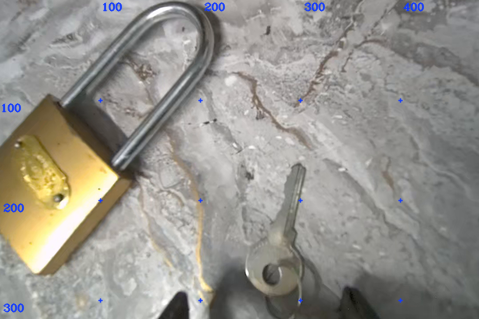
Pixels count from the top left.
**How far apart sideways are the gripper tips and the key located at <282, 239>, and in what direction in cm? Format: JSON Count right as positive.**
{"right_cm": 0.7}

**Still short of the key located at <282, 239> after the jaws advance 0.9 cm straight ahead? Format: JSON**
{"result": true}

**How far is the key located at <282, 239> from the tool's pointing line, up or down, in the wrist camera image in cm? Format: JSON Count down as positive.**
{"down_cm": -0.8}

